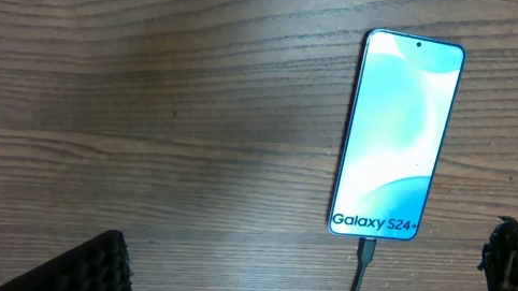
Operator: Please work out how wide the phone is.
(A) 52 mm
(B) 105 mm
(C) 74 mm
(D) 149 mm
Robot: (C)
